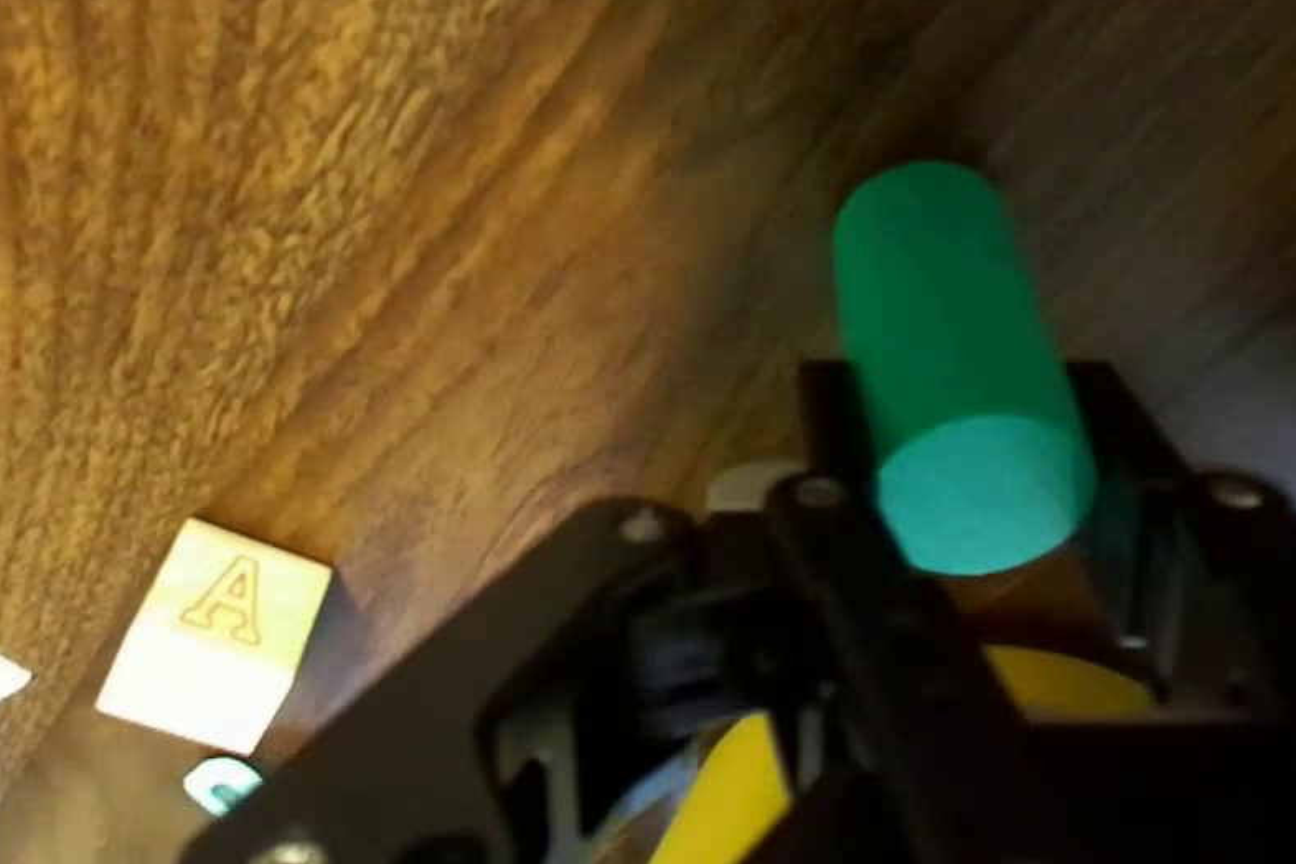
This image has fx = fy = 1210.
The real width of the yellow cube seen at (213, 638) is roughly 3.2 cm.
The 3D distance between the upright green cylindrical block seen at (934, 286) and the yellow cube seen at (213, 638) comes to 15.6 cm.
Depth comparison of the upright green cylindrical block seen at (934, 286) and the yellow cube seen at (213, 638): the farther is the yellow cube.
